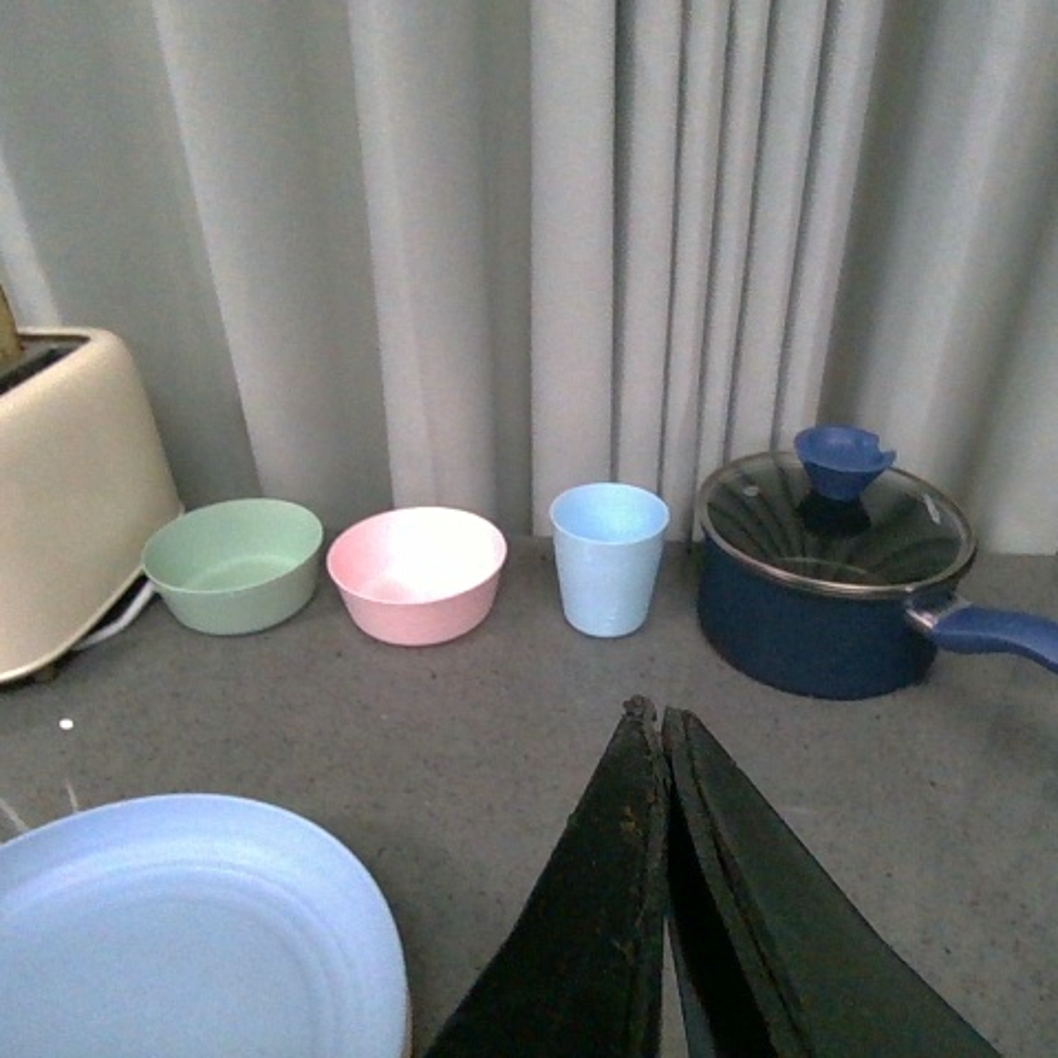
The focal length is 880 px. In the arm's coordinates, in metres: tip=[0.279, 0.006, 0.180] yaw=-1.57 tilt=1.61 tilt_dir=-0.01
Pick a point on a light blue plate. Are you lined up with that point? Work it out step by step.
Light blue plate: pixel (124, 924)
Where the gripper would land, going straight down: below the image
Gap right in the image ≈ -0.204 m
Gap up in the image ≈ 0.174 m
Image right, in the arm's axes = (cos(yaw), sin(yaw)) = (cos(-1.57), sin(-1.57)) = (0.001, -1.000)
Image up, in the arm's axes = (-sin(yaw), cos(yaw)) = (1.000, 0.001)
Move = gap right × image right + gap up × image up = -0.204 × (0.001, -1.000) + 0.174 × (1.000, 0.001) = (0.174, 0.204) m
Goal = tip + move = (0.279, 0.006) + (0.174, 0.204) = (0.453, 0.210) m
Distance to move = √(0.174² + 0.204²) = 0.268 m
Lined up (within 0.02 m)? 0.268 ≥ 0.02, so no
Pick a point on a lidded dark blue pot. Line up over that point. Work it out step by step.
Lidded dark blue pot: pixel (834, 576)
Where the gripper would land, going straight down: below the image
Gap right in the image ≈ 0.138 m
Gap up in the image ≈ 0.347 m
Image right, in the arm's axes = (cos(yaw), sin(yaw)) = (cos(-1.57), sin(-1.57)) = (0.001, -1.000)
Image up, in the arm's axes = (-sin(yaw), cos(yaw)) = (1.000, 0.001)
Move = gap right × image right + gap up × image up = 0.138 × (0.001, -1.000) + 0.347 × (1.000, 0.001) = (0.347, -0.138) m
Goal = tip + move = (0.279, 0.006) + (0.347, -0.138) = (0.626, -0.132) m
Distance to move = √(0.347² + (-0.138)²) = 0.373 m
Already lined up (within 0.02 m)? 0.373 ≥ 0.02, so no
